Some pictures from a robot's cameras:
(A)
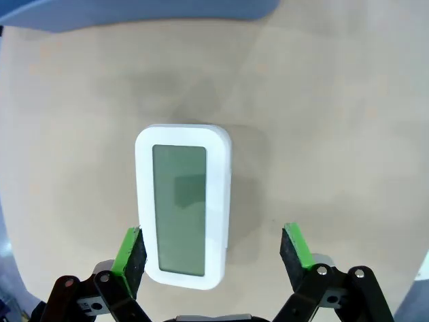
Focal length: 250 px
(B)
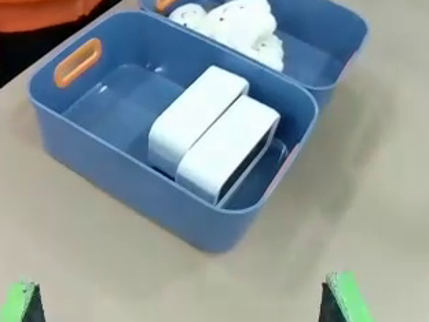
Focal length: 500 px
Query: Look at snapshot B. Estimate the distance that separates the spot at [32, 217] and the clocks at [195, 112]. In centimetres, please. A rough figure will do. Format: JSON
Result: {"answer_cm": 21}
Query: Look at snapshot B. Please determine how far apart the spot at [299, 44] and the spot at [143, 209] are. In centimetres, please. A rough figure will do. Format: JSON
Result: {"answer_cm": 37}
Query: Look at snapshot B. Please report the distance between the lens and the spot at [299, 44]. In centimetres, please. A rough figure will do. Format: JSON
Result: {"answer_cm": 73}
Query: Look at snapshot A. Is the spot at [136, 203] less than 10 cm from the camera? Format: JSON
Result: {"answer": false}
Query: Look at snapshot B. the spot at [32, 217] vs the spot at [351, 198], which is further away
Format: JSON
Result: {"answer": "spot at [351, 198]"}
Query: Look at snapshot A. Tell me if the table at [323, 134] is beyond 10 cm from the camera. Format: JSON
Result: {"answer": true}
